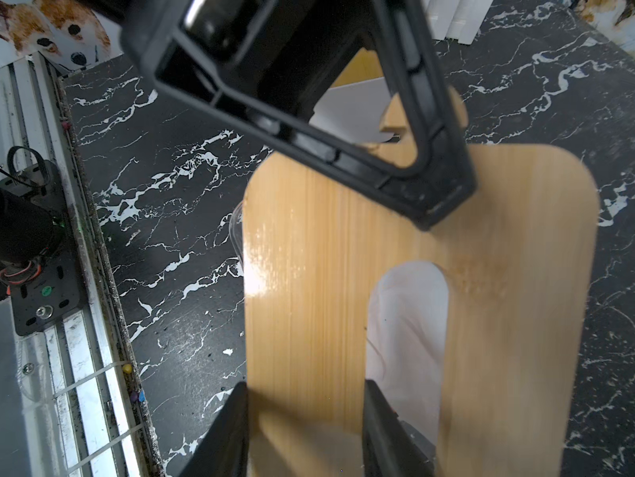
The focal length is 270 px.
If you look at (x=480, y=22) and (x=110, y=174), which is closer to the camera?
(x=110, y=174)

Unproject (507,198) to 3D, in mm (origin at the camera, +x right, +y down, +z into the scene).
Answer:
(66, -13, 96)

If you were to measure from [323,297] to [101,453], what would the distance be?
297mm

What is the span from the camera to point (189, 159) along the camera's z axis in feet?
1.106

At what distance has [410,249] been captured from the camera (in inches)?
3.58

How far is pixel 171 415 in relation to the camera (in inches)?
9.60

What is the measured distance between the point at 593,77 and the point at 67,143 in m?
0.709

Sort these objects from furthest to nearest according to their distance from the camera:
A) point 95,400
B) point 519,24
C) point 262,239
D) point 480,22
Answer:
point 519,24, point 480,22, point 95,400, point 262,239

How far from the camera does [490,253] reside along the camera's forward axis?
98 mm

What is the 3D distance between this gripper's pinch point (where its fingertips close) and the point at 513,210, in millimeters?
95

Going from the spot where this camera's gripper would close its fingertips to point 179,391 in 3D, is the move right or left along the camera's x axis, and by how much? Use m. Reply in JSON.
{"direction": "left", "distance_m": 0.130}

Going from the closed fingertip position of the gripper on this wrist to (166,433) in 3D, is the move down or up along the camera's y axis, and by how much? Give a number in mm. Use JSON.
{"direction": "down", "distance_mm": 117}

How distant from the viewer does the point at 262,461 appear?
9.0 centimetres

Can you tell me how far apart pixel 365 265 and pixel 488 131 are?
346 mm

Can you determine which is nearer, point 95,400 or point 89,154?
point 95,400

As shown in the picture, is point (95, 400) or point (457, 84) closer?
point (95, 400)

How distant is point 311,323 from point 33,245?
361 millimetres

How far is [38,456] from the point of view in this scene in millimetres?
230

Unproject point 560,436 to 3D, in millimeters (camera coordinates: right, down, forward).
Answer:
(87, 66, 98)

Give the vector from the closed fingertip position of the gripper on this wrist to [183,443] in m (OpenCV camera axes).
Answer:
(-0.119, 0.123, 0.142)

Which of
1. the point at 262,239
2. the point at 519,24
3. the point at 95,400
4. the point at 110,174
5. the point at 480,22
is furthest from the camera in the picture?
the point at 519,24

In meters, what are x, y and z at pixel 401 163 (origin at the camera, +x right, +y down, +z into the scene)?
(0.024, -0.020, 0.079)

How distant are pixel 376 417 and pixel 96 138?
456 mm

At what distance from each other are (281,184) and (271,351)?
53 millimetres

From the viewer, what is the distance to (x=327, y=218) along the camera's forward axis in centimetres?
9.0

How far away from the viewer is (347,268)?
0.091m

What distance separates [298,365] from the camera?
0.091 m
